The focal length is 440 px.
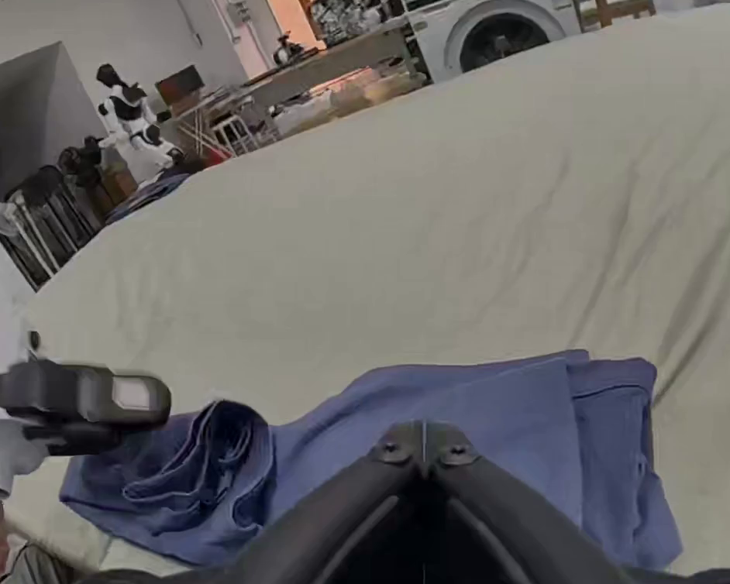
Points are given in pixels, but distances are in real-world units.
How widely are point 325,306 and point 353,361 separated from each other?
9.5 cm

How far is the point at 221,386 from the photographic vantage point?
0.409 metres

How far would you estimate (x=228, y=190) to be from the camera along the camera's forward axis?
994 mm

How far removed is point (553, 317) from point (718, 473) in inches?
6.27

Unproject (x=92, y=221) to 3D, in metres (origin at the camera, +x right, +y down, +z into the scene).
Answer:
(-3.367, -0.751, 4.752)

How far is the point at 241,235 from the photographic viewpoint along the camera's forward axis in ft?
2.310

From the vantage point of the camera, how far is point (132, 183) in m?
4.825

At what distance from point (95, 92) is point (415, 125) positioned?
17.502ft

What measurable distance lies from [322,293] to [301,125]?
191.8cm

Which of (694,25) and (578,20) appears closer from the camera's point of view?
(694,25)

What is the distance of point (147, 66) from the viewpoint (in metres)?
5.000

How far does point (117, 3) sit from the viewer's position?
450.3 centimetres

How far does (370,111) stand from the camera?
1.077m

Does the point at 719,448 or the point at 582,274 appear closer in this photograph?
the point at 719,448

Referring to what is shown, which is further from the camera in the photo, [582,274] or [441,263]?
[441,263]

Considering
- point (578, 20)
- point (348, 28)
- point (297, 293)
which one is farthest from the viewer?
point (348, 28)

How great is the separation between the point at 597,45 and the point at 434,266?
768 mm

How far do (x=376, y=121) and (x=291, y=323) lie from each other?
2.191 ft

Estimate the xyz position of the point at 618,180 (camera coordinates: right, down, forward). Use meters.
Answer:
(0.248, -0.105, 0.372)

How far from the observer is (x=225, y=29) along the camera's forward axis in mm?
5381

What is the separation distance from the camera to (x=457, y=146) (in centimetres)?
61.6

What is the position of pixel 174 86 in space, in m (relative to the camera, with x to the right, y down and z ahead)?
(-2.564, -2.571, 5.017)

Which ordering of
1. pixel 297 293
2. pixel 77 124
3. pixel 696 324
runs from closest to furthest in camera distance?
pixel 696 324
pixel 297 293
pixel 77 124
